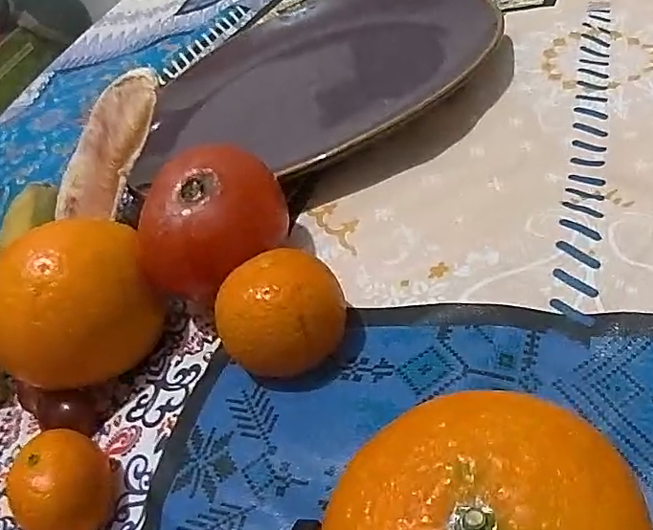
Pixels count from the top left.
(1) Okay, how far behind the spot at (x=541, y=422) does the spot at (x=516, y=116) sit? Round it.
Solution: approx. 13 centimeters
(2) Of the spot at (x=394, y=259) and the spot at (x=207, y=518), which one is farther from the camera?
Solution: the spot at (x=394, y=259)
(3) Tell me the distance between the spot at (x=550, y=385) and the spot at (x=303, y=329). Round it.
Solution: approx. 7 centimeters
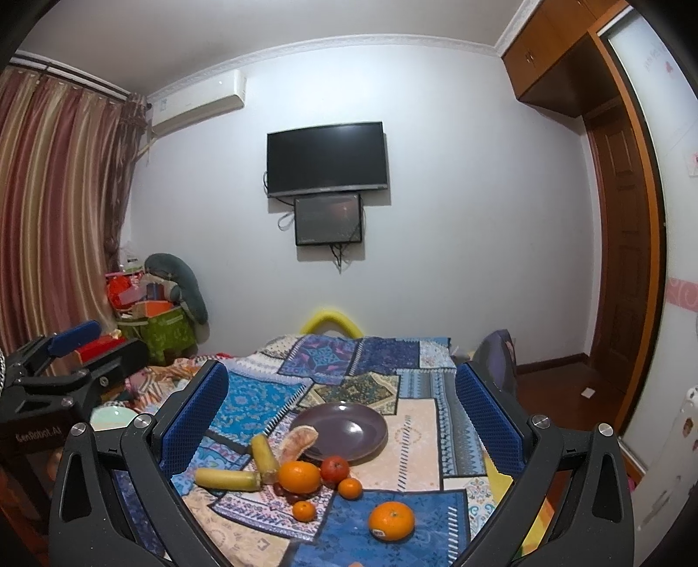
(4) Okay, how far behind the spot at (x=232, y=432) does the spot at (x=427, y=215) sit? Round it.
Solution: approx. 104 centimeters
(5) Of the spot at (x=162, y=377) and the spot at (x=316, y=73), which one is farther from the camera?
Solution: the spot at (x=316, y=73)
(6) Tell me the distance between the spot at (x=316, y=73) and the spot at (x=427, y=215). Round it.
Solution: approx. 127 centimeters
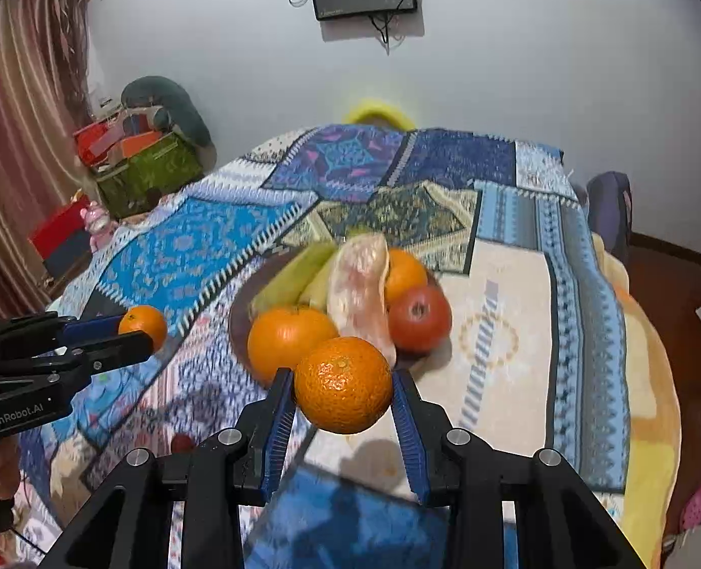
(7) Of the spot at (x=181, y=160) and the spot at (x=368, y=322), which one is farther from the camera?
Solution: the spot at (x=181, y=160)
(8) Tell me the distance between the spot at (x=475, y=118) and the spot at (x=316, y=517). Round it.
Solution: approx. 137 centimeters
